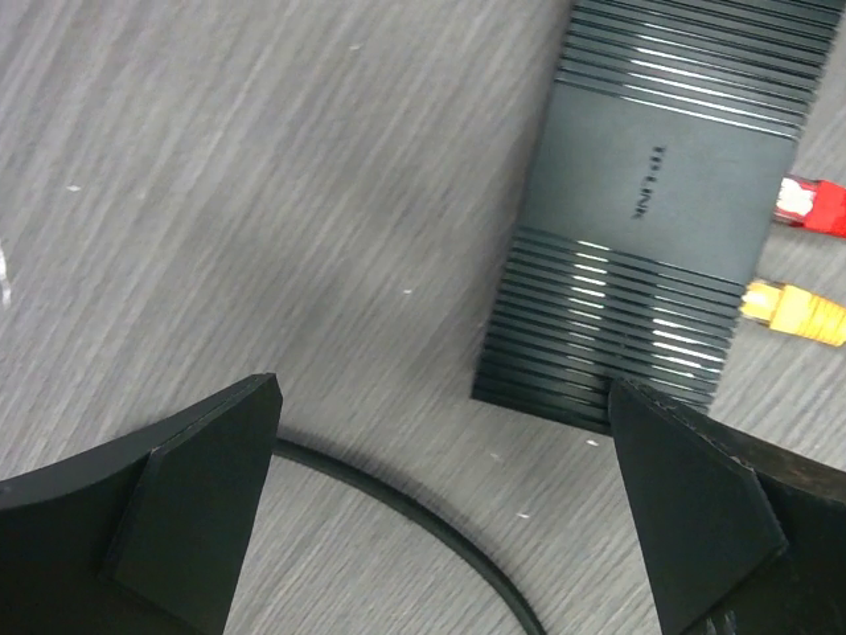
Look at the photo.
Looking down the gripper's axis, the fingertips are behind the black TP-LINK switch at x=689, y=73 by 2.3 inches.
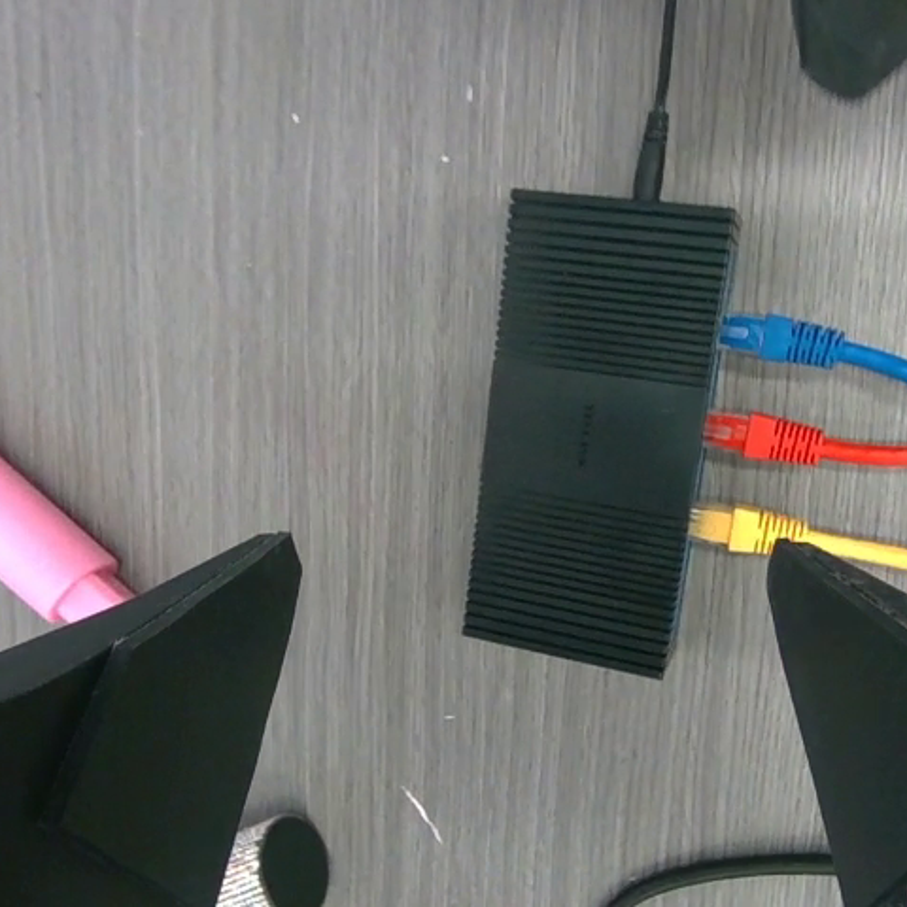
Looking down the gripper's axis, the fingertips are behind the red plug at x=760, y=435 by 3.0 inches.
